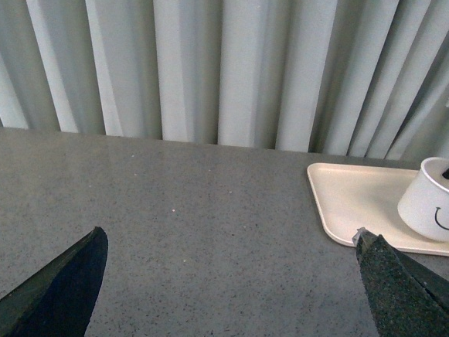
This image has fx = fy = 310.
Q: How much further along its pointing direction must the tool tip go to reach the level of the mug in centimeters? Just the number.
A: 25.2
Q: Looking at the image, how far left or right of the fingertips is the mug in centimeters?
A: 28.5 right
